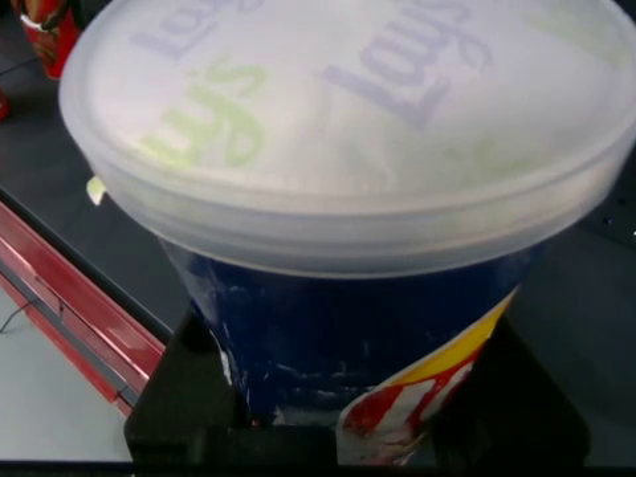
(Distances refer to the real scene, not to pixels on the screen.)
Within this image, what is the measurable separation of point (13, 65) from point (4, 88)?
0.161ft

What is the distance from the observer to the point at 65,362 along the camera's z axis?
1.171 metres

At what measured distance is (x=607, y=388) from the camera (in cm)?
27.7

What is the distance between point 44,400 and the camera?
1.114 meters

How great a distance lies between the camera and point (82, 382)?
1.138 meters

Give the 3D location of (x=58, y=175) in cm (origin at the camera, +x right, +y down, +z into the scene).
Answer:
(-24.4, -5.9, 39.3)

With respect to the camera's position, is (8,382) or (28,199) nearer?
(28,199)

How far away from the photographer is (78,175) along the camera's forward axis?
39.3 centimetres

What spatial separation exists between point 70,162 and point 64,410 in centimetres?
96.9

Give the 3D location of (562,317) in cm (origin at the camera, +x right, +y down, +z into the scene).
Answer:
(16.9, 5.5, 30.8)

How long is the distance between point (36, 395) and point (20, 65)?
0.964 meters

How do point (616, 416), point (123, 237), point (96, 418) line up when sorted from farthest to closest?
point (96, 418), point (123, 237), point (616, 416)

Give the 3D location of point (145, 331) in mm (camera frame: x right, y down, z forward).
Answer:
(-122, 66, 297)

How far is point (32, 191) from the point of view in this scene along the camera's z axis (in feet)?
1.244

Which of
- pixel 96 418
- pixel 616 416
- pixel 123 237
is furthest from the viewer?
pixel 96 418

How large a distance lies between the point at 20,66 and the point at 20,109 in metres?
0.098

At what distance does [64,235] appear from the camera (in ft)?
1.140

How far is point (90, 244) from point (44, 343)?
1098 mm

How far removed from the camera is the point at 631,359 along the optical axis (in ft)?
0.954

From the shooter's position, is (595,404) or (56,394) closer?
(595,404)

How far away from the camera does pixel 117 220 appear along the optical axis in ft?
1.179

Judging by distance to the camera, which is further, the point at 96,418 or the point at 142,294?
the point at 96,418

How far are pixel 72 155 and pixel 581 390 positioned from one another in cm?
46.1
